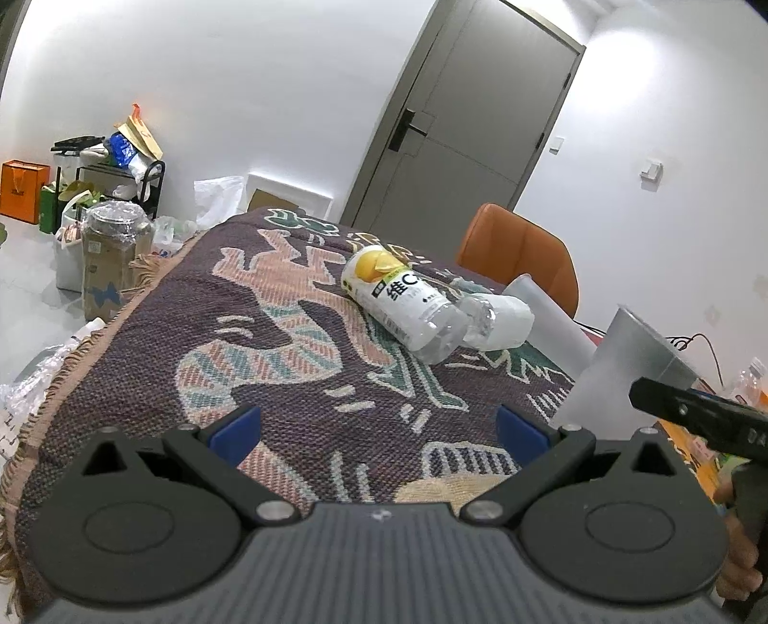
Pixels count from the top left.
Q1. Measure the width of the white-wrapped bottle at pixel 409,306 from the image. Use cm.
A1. approximately 5.7 cm

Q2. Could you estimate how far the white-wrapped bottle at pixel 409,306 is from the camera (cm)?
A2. approximately 32.1 cm

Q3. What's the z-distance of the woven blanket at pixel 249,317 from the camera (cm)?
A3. approximately 28.6 cm

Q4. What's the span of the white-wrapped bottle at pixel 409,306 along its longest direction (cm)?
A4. approximately 13.5 cm

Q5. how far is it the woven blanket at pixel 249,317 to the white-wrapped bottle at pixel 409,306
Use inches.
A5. approximately 5.5 in

